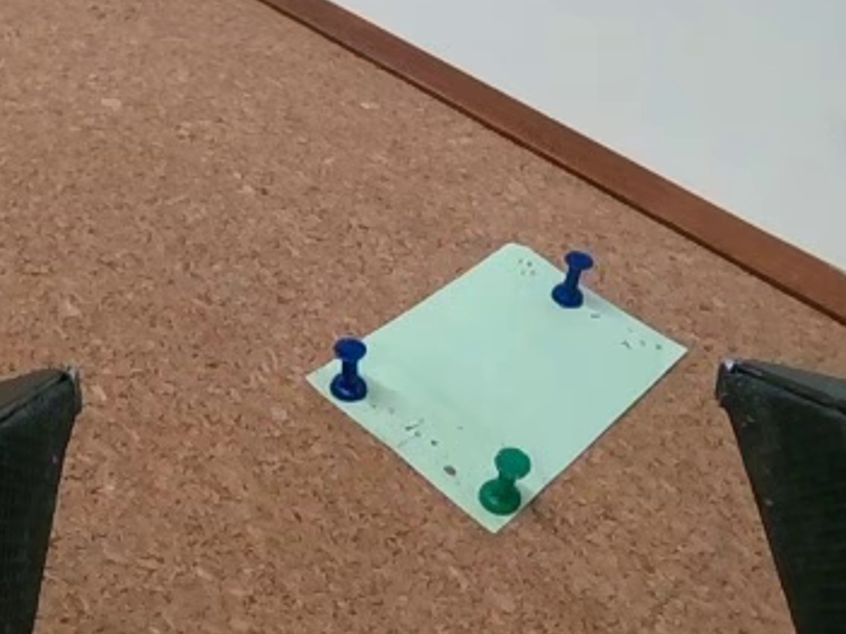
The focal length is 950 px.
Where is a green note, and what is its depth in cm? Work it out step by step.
Pixel: (497, 382)
Edges: (430, 298), (584, 451)
Span in the image = √((584 - 430)² + (451 - 298)²) = 217 px
Real span ≈ 5.0 cm
Distance = focal length · real span / span in the image = 950 · 5.0 / 217 = 21.9 cm
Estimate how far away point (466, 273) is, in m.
0.23
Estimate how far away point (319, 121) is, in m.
0.27
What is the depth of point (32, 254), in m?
0.22
